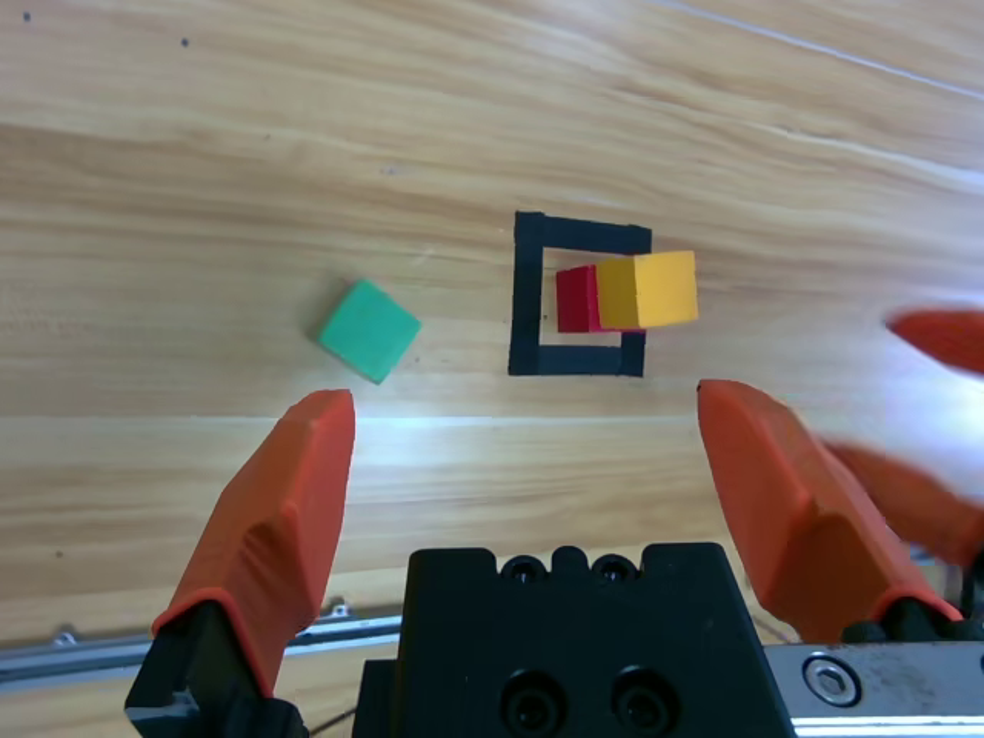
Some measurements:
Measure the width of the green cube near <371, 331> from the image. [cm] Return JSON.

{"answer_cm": 4.1}

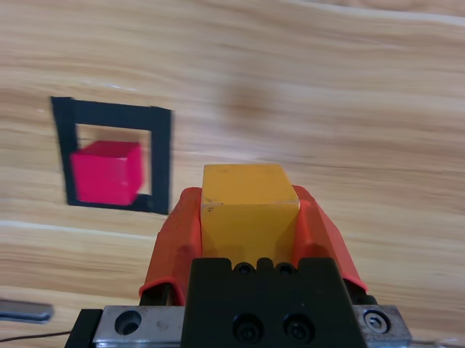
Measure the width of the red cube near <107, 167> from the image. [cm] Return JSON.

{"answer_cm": 5.3}

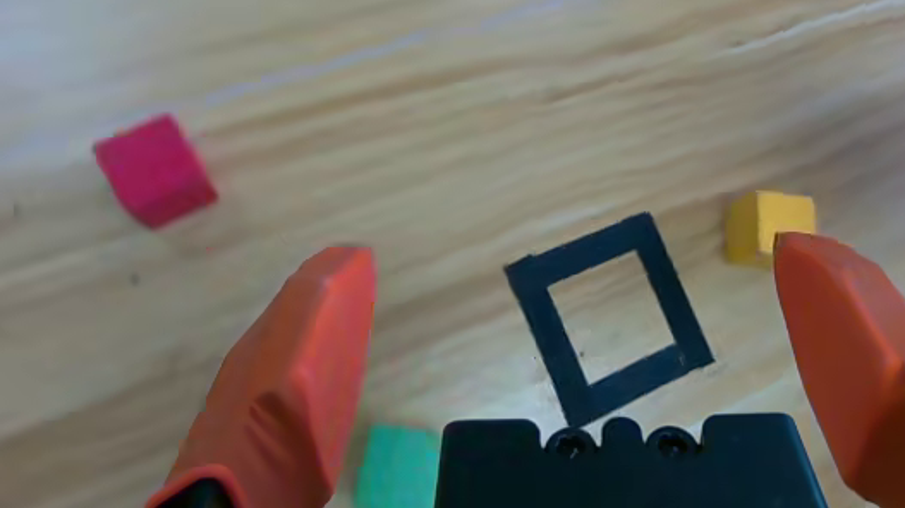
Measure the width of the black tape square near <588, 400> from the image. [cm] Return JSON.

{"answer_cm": 10.0}

